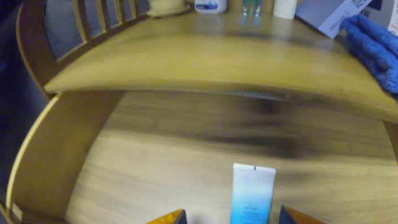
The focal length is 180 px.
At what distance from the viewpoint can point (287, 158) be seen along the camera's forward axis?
195 millimetres

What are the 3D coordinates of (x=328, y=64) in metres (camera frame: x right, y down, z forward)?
(0.127, -0.064, 0.149)

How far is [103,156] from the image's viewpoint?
0.756 feet

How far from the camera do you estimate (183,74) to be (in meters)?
0.138

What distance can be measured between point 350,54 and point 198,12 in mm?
302

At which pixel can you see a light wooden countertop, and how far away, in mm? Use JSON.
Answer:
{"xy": [185, 50], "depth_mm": 176}

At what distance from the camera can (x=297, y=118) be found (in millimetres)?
243

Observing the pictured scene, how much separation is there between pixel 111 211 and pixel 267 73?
0.762ft

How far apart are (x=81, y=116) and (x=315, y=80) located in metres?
0.281

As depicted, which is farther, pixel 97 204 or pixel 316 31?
pixel 316 31

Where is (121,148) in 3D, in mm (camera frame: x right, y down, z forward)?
(-111, 52, 238)

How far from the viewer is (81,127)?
22.5cm

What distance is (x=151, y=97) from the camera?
311 mm

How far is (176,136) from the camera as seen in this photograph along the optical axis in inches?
9.53

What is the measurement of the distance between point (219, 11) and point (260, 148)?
0.292 meters

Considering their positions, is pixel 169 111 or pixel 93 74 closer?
pixel 93 74

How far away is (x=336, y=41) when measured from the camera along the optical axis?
0.209m

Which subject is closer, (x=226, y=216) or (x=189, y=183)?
(x=226, y=216)
